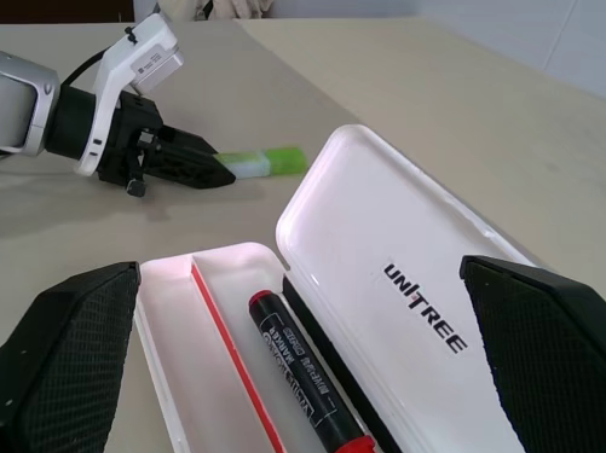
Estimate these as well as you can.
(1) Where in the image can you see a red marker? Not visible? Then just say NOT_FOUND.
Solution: (318, 419)
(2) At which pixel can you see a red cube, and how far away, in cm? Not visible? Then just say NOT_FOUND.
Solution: NOT_FOUND
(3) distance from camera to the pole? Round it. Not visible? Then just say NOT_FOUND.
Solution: NOT_FOUND
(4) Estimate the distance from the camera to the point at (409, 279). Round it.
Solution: 22 centimeters
